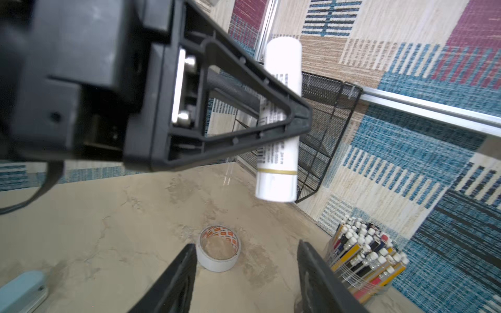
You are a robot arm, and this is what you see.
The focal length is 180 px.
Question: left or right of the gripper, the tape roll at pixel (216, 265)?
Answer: left

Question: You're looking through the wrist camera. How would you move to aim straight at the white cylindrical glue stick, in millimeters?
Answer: right 18, then up 41

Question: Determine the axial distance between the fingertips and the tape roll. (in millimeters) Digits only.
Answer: 142

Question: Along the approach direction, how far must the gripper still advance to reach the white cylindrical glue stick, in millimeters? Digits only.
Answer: 25

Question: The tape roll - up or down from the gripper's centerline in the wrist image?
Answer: down

